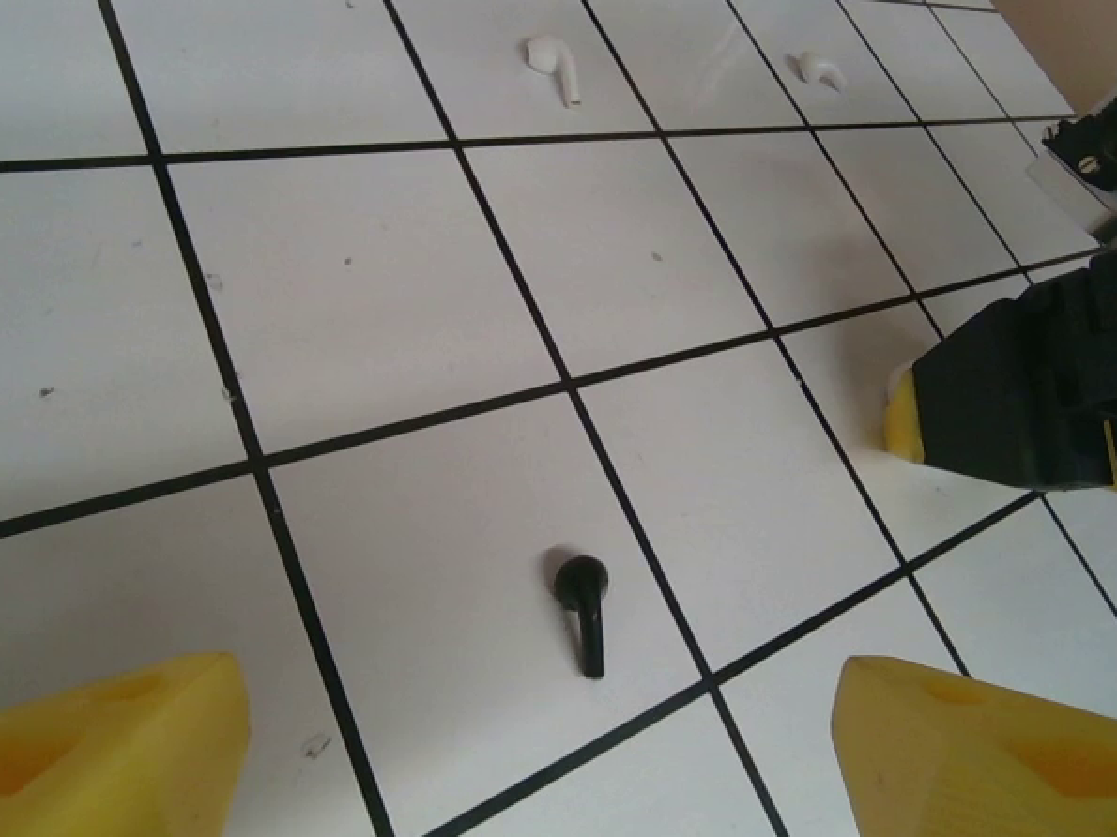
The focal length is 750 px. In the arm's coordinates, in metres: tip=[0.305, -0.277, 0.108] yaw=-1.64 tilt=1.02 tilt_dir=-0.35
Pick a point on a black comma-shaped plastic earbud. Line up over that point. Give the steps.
Black comma-shaped plastic earbud: at (584, 607)
Spot straight below the gripper: (366, 752)
Offset right in the image ~ 0.055 m
Offset up in the image ~ 0.038 m
Image right, in the arm's axes = (cos(yaw), sin(yaw)) = (cos(-1.64), sin(-1.64)) = (-0.069, -0.998)
Image up, in the arm's axes = (-sin(yaw), cos(yaw)) = (0.998, -0.069)
Move = offset right * image right + offset up * image up = 0.055 * (-0.069, -0.998) + 0.038 * (0.998, -0.069) = (0.034, -0.058) m
Goal = tip + move = (0.305, -0.277) + (0.034, -0.058) = (0.339, -0.335) m
Distance to move = sqrt(0.034**2 + (-0.058)**2) = 0.067 m
Lined up to begin with (within 0.02 m)? 0.067 >= 0.02, so no
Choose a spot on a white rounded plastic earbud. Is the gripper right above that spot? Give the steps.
White rounded plastic earbud: at (552, 64)
Spot straight below the gripper: (366, 752)
Offset right in the image ~ 0.048 m
Offset up in the image ~ 0.262 m
Image right, in the arm's axes = (cos(yaw), sin(yaw)) = (cos(-1.64), sin(-1.64)) = (-0.069, -0.998)
Image up, in the arm's axes = (-sin(yaw), cos(yaw)) = (0.998, -0.069)
Move = offset right * image right + offset up * image up = 0.048 * (-0.069, -0.998) + 0.262 * (0.998, -0.069) = (0.258, -0.066) m
Goal = tip + move = (0.305, -0.277) + (0.258, -0.066) = (0.563, -0.343) m
Distance to move = sqrt(0.258**2 + (-0.066)**2) = 0.266 m
Lined up (within 0.02 m)? 0.266 >= 0.02, so no
